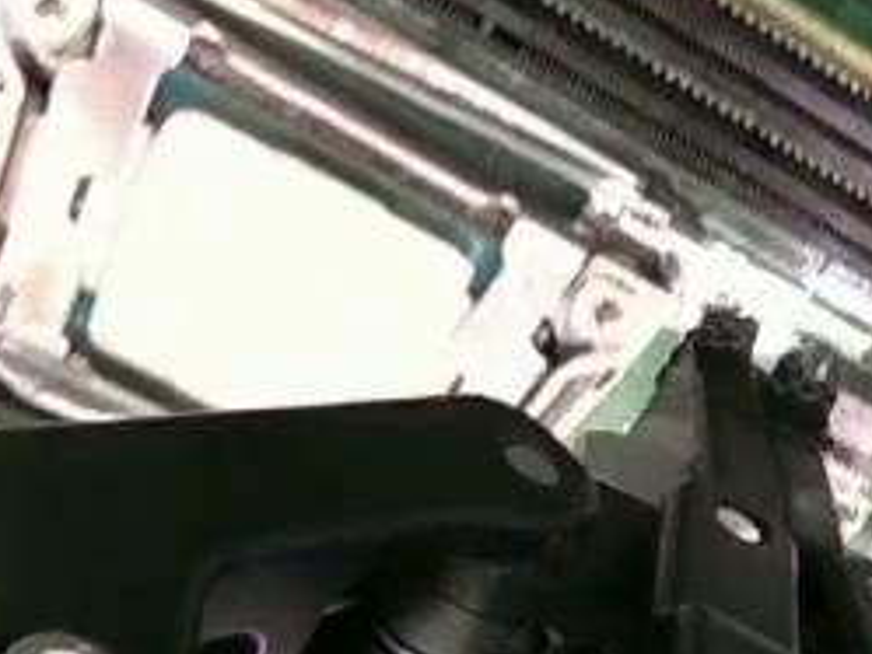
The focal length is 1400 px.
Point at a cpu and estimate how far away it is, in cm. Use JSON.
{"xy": [257, 260], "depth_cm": 16.5}
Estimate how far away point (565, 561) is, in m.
0.110
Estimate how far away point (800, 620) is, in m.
0.121
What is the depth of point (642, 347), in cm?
16.9
